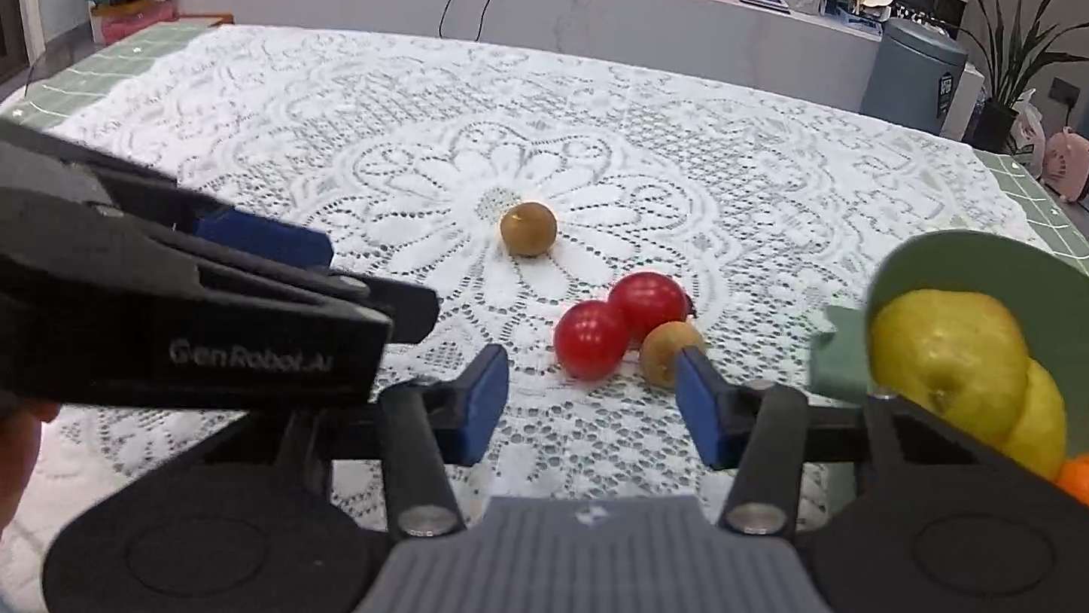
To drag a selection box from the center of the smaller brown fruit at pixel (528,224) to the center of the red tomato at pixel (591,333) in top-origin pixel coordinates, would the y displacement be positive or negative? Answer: positive
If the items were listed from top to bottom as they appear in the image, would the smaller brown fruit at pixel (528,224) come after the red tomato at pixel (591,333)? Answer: no
